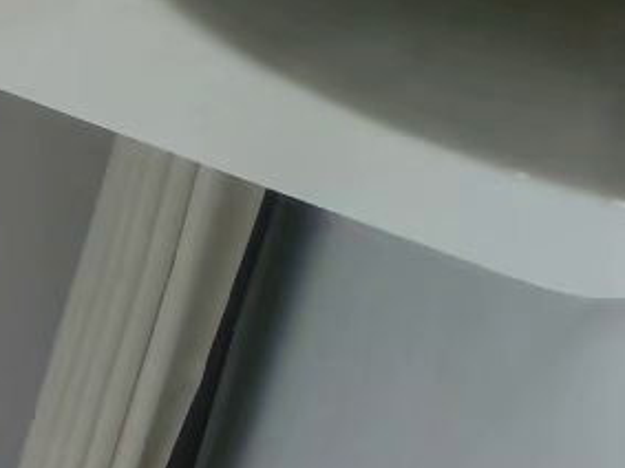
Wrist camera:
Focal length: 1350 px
Q1. Point [1, 228] is it farther from camera than point [129, 232]? Yes or no?
A1. Yes

Q2. Identify the one closer to the camera: point [316, 239] or point [407, 190]. Answer in a sentence.
A2. Point [407, 190] is nearer the lens.

Q3. How far is point [87, 299] from where the picture was taken? No need to be exact. Tell me briefly.
A3. Roughly 1.24 meters from the viewpoint.

